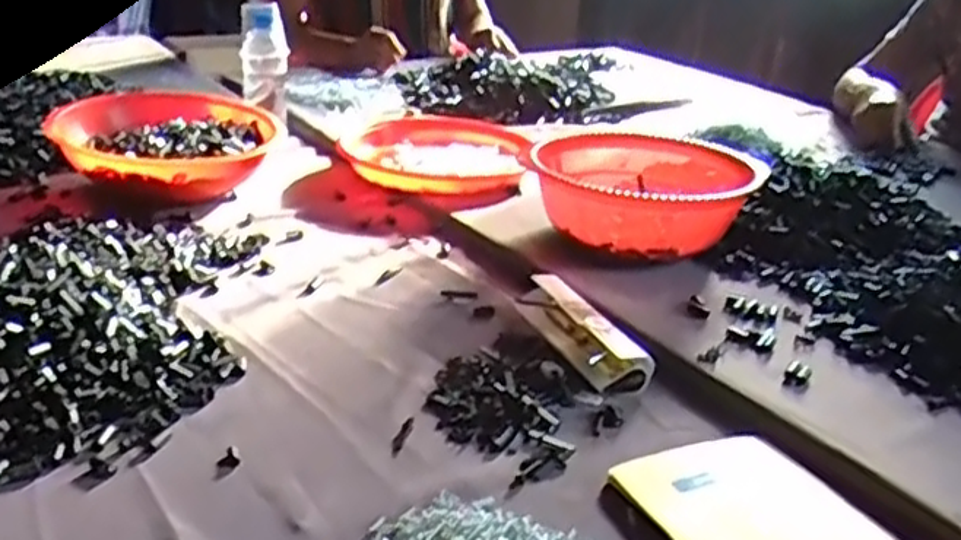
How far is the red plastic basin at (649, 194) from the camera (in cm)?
91.6
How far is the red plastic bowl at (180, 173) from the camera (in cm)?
104.0
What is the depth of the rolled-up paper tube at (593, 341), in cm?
73.3
